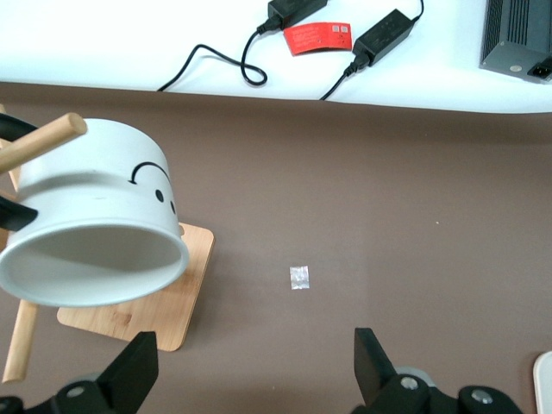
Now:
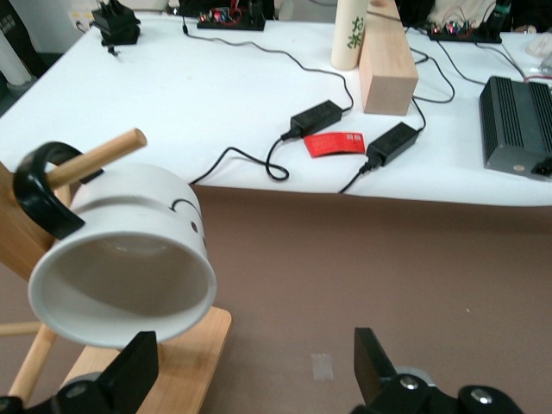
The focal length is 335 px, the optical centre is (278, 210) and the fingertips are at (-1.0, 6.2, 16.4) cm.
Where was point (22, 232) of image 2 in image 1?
out of view
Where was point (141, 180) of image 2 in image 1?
[93, 149]
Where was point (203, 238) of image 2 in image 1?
[171, 202]
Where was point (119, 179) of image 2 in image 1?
[69, 149]
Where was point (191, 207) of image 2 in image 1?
[155, 168]
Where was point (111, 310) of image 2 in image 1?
[90, 270]
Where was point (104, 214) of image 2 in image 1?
[58, 200]
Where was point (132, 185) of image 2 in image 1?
[84, 156]
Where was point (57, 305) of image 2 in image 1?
[31, 280]
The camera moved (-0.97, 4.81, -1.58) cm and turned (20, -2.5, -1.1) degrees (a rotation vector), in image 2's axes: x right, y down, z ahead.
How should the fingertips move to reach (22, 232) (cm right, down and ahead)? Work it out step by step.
In image 1: out of view, so can't triangulate
Depth ≈ 17.8 cm
Right of the camera ≈ -13.8 cm
Down from the camera ≈ 1.2 cm
From the fingertips = (right, down, depth) - fingertips = (-13.8, 1.2, 17.8) - (-1.0, 6.2, 16.4) = (-12.8, -5.0, 1.4) cm
If I closed now, would that point be between the fingertips? no
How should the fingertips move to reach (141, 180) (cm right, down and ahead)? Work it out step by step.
In image 1: (93, 149)
Lens distortion: small
Corrected for the turn = (93, 149) rotated by (-20, 2.5, 1.1) degrees = (112, 264)
Disparity in y = 264 - 180 = 84 px
Pixels from centre = 264 - 210 = 54 px
Depth = (focal length × move down - pixels from centre × move ahead) / disparity = (335 × 4.81 - 54 × (-1.58)) / 84 = (1611.35 - (-85.32)) / 84 = 1696.67 / 84 = 20.2 cm
Right of the camera = (x - centre x) × depth / focal length = (141 - 278) × 20.2 / 335 = -8.3 cm
Down from the camera = (y - centre y) × depth / focal length = (180 - 210) × 20.2 / 335 = -1.8 cm
From the fingertips = (right, down, depth) - fingertips = (-8.3, -1.8, 20.2) - (-1.0, 6.2, 16.4) = (-7.3, -8.0, 3.8) cm
If I closed now, would that point be between the fingertips? no
